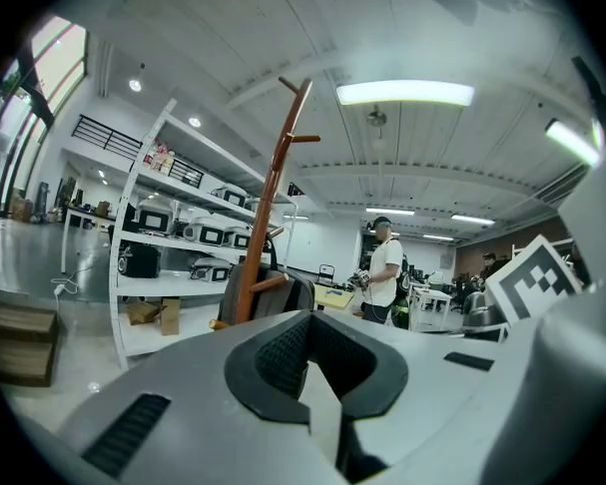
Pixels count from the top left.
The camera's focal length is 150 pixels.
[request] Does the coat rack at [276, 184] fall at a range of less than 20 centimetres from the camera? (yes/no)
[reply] No.
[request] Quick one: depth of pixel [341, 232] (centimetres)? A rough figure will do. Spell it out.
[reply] Five hundred twenty-two centimetres.
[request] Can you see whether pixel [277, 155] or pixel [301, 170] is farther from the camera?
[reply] Pixel [301, 170].
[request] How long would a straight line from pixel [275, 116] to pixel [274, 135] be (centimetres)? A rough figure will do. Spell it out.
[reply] Forty-four centimetres.
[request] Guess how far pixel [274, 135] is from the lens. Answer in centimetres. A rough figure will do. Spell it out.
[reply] Two hundred twenty centimetres.
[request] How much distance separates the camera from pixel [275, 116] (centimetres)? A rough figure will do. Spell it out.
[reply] One hundred seventy-seven centimetres.
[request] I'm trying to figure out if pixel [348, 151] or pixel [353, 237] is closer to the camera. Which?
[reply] Pixel [348, 151].
